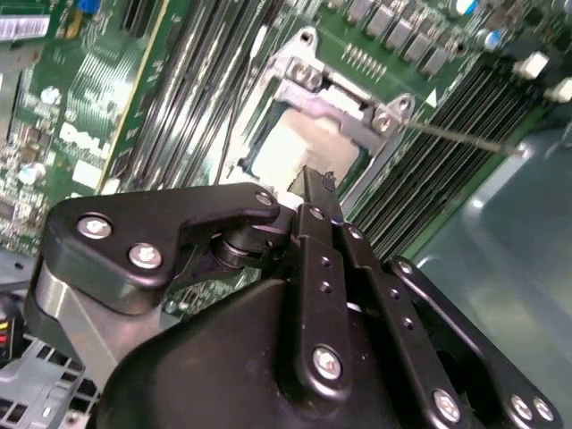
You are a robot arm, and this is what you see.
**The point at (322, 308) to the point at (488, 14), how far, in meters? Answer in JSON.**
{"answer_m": 0.152}

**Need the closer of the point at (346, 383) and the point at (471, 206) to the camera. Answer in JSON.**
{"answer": "point at (346, 383)"}

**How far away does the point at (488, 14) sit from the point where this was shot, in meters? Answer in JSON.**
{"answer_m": 0.151}

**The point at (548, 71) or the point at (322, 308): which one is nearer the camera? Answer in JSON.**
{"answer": "point at (322, 308)"}

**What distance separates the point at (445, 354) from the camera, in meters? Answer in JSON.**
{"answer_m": 0.101}

